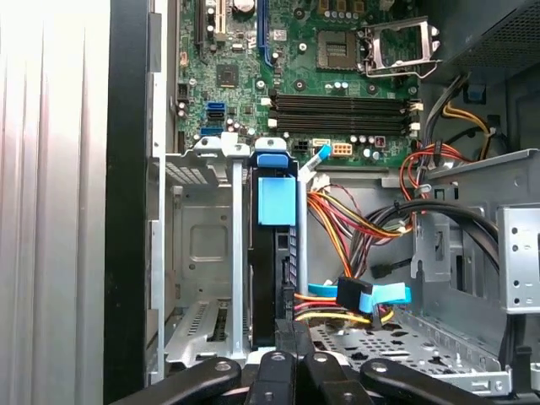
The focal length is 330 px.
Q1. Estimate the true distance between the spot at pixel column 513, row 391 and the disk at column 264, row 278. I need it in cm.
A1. 14.9 centimetres

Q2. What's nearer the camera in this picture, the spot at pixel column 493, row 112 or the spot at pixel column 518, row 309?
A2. the spot at pixel column 518, row 309

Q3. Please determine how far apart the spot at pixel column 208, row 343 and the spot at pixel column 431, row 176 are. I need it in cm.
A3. 24.4 centimetres

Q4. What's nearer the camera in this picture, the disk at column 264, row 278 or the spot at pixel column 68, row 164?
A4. the disk at column 264, row 278

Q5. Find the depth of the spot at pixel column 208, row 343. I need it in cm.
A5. 20.7 centimetres

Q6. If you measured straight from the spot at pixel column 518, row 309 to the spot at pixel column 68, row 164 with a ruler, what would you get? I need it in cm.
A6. 38.2 centimetres

